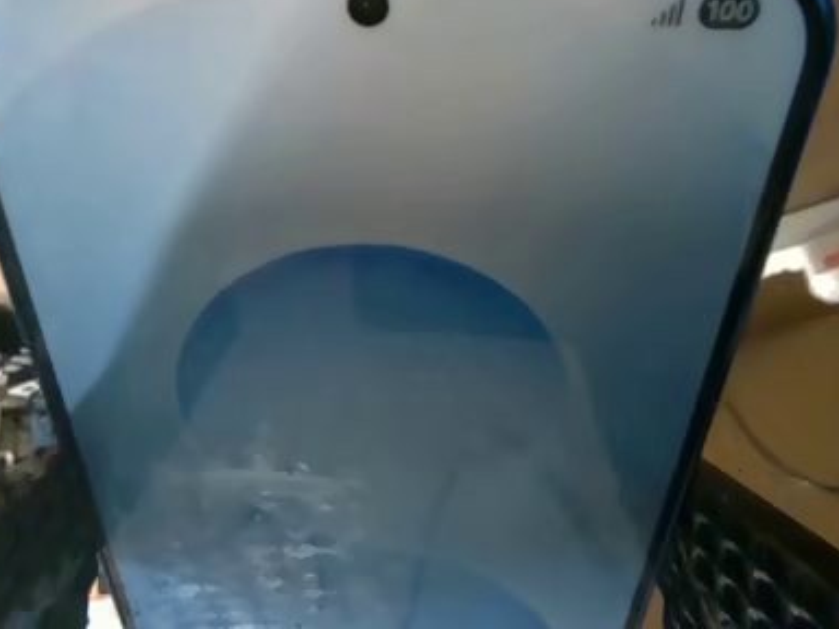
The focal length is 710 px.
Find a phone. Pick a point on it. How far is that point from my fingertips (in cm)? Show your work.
Where the fingertips would meet: at (384, 487), depth ≈ 9.5 cm
Phone: at (381, 160), depth ≈ 6.6 cm
Ahead = object depth - fingertip depth = 6.6 - 9.5 = -2.9 cm
Right of the fingertips ≈ 0.0 cm
Down from the fingertips ≈ -4.1 cm
Distance = √(ahead² + right² + down²) = √((-2.9)² + 0.0² + (-4.1)²) = 5.0 cm
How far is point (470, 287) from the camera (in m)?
0.072
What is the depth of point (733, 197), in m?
0.066
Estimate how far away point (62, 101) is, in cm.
6.5
